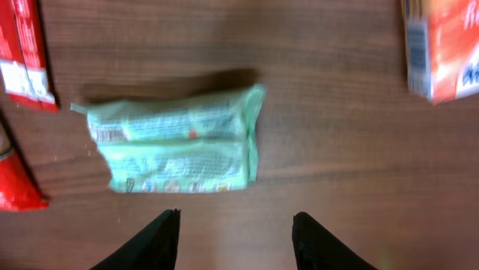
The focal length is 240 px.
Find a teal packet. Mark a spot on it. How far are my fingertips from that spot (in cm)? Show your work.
Where the fingertips would meet: pixel (236, 223), depth ≈ 9.5 cm
Teal packet: pixel (177, 145), depth ≈ 16.3 cm
Forward = object depth − fingertip depth = 16.3 − 9.5 = 6.8 cm
Right of the fingertips ≈ -4.0 cm
Down from the fingertips ≈ -2.7 cm
Total distance = √(forward² + right² + down²) = √(6.8² + (-4.0)² + (-2.7)²) = 8.3 cm
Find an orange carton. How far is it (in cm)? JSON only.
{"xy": [441, 21], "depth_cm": 11.4}
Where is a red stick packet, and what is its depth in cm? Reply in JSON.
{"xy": [27, 83], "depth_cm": 16.2}
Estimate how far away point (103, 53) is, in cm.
15.6
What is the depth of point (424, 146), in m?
0.179
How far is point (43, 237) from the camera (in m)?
0.268
